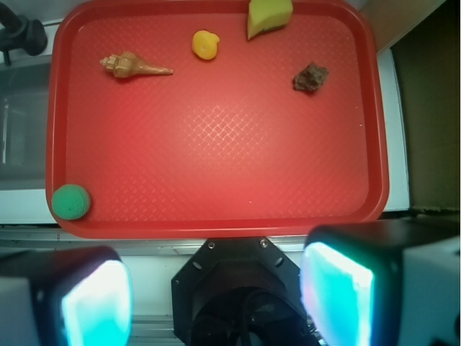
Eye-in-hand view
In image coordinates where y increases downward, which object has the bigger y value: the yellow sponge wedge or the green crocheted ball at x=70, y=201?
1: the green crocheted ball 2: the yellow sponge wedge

1

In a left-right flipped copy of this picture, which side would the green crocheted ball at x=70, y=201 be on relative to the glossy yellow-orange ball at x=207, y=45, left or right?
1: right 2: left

1

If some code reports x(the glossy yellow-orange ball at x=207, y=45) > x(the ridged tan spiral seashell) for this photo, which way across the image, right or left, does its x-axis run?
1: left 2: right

2

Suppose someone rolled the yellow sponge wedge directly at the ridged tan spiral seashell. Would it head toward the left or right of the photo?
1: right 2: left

2

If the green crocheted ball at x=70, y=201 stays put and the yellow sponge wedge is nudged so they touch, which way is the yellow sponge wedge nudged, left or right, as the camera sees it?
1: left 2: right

1

